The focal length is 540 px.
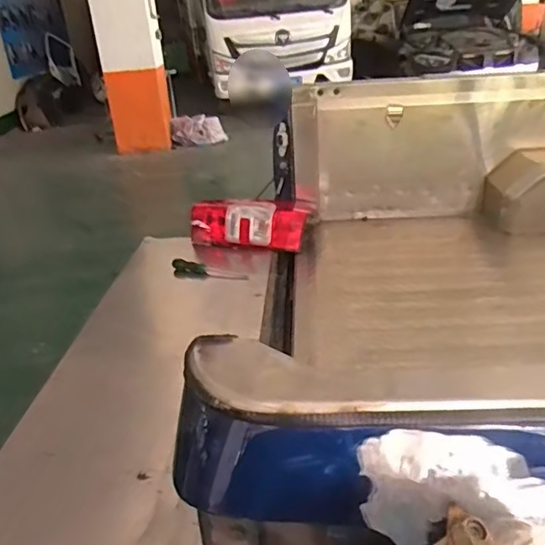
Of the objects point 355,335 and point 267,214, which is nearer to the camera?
point 355,335

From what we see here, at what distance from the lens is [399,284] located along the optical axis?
153.9 centimetres

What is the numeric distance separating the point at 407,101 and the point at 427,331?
864mm

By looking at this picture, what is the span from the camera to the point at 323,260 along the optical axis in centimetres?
166.7

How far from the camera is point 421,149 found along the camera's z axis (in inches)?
71.17

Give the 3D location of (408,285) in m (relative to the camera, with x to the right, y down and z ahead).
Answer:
(0.385, 0.037, 1.537)

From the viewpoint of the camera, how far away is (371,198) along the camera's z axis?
1.881 metres

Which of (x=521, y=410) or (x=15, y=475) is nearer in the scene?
(x=521, y=410)

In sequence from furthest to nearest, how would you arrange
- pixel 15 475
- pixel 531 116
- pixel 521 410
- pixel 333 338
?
pixel 531 116, pixel 333 338, pixel 15 475, pixel 521 410

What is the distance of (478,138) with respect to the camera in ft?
5.835

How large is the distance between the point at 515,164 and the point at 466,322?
30.08 inches

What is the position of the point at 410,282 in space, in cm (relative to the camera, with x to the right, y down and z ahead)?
(39.6, 2.8, 155.2)

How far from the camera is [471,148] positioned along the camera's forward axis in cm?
178.9

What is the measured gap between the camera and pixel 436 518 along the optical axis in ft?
1.223

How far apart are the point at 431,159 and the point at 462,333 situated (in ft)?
2.643

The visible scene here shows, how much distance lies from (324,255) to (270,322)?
1.266ft

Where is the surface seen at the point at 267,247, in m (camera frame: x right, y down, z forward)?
(-0.018, -0.082, 1.791)

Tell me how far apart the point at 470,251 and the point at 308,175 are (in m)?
0.579

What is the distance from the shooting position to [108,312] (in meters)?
1.467

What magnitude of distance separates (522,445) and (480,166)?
1.611 metres

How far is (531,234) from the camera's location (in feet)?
5.608

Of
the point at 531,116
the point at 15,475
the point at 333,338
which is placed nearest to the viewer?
the point at 15,475

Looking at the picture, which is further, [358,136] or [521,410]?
[358,136]
